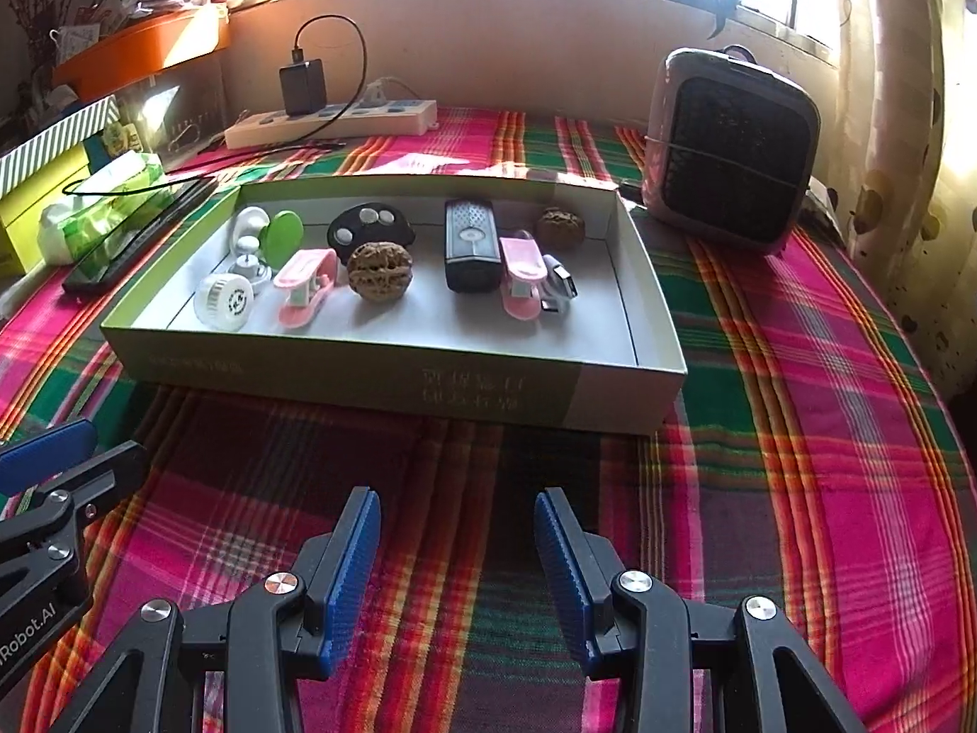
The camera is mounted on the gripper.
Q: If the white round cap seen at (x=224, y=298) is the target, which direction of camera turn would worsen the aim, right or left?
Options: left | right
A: right
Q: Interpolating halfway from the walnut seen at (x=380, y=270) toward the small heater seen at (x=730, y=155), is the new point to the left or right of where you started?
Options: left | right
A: right
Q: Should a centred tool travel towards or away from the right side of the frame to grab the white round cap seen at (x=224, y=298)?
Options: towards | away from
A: away from
